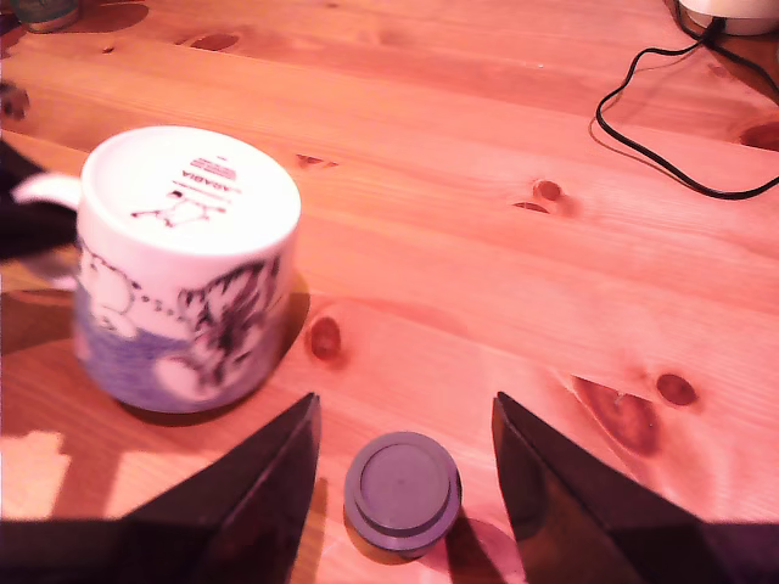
Input: To pick up the cup located at (184, 260), how wide is it across in inches? Leave out the unit.
Output: 4
Input: Wider than 2 in? I mean the capsule located at (402, 490). True or false?
Output: false
